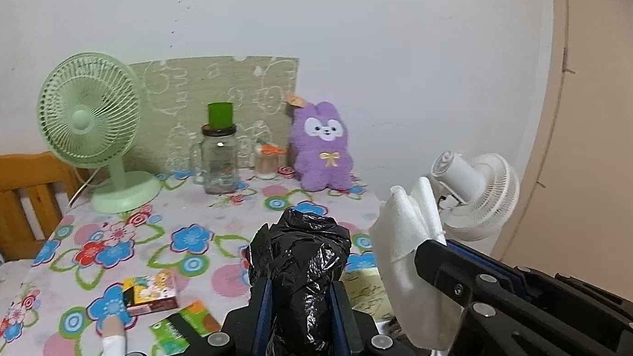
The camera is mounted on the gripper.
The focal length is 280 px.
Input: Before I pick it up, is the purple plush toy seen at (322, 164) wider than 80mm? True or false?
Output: True.
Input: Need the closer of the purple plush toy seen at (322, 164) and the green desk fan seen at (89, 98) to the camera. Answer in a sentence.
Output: Of the purple plush toy seen at (322, 164) and the green desk fan seen at (89, 98), the lower depth value goes to the green desk fan.
